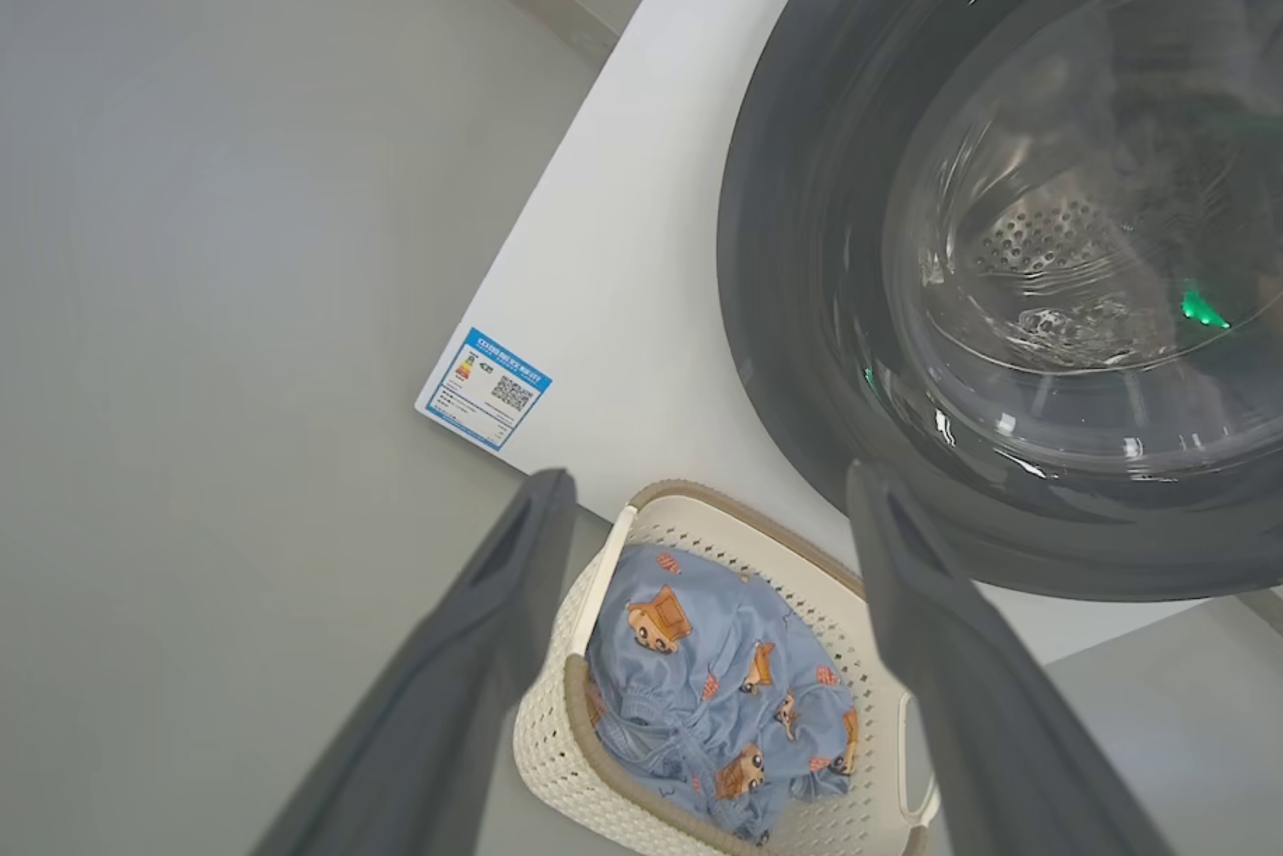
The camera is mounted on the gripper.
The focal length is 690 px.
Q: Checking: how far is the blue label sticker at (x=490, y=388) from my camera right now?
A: About 50.8 cm.
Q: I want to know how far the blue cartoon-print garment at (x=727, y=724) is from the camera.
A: About 48.0 cm.
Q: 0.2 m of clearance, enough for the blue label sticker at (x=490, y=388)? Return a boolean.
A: True
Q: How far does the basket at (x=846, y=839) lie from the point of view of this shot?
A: About 47.7 cm.
